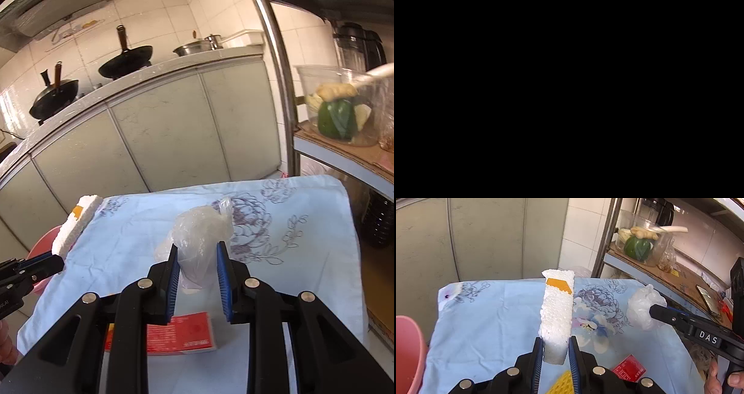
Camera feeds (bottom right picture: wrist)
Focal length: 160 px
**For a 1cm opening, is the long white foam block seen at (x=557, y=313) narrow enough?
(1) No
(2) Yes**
1

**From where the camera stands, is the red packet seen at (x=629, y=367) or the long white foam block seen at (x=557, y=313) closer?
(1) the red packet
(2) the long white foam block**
2

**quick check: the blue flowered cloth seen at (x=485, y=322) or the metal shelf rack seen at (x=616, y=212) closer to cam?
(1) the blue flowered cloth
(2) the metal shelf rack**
1

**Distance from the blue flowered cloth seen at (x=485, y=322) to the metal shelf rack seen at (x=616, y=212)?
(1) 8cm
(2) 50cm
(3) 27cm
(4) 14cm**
2

